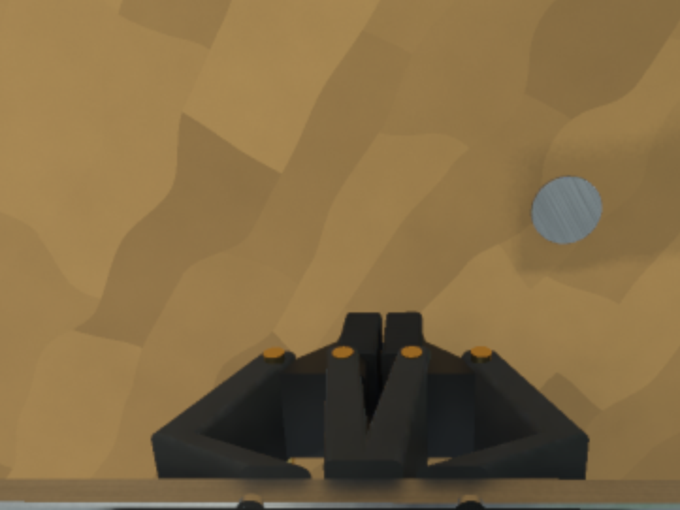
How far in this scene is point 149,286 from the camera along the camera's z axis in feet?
0.681

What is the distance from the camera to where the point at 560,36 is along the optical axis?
163mm

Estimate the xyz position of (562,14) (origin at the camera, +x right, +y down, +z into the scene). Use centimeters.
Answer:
(6.7, -7.2, 16.1)

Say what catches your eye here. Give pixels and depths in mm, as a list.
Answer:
- coin [566, 209]: 182 mm

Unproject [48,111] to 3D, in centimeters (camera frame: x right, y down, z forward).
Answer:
(-8.9, -4.5, 18.7)

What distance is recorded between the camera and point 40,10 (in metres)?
0.175

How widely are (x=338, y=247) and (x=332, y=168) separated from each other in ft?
0.090

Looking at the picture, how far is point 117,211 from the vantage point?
0.198 m

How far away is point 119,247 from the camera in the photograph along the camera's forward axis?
20.3cm

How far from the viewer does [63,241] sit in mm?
204

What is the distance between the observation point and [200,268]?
20.3 centimetres

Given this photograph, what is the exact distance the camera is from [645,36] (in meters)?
0.161
